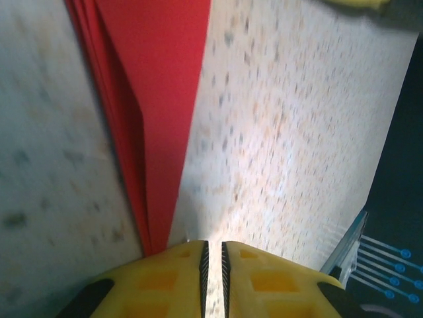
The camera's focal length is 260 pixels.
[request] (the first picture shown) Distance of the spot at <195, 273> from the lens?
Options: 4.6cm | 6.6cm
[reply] 6.6cm
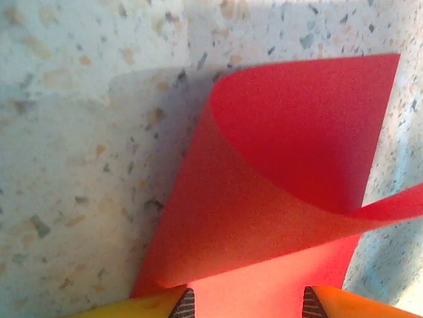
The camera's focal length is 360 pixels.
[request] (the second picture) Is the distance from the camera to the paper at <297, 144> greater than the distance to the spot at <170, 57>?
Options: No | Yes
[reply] Yes
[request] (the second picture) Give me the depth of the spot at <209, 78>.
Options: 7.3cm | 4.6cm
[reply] 7.3cm
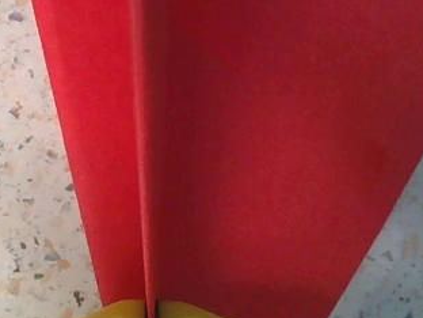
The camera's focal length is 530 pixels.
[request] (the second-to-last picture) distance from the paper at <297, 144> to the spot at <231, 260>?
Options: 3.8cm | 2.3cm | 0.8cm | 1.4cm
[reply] 3.8cm
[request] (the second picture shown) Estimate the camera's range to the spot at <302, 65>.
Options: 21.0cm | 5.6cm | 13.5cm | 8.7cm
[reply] 8.7cm
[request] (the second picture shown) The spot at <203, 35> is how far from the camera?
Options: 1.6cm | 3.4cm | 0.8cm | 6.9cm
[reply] 6.9cm
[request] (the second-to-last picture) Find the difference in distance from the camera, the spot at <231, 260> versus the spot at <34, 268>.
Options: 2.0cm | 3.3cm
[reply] 3.3cm
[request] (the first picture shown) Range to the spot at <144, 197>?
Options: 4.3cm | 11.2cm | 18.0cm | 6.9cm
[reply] 6.9cm
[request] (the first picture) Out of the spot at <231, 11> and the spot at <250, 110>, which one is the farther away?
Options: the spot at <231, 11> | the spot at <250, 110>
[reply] the spot at <250, 110>
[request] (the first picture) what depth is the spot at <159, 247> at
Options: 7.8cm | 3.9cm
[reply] 7.8cm
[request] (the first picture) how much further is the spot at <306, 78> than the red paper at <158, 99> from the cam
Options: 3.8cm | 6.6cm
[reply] 6.6cm
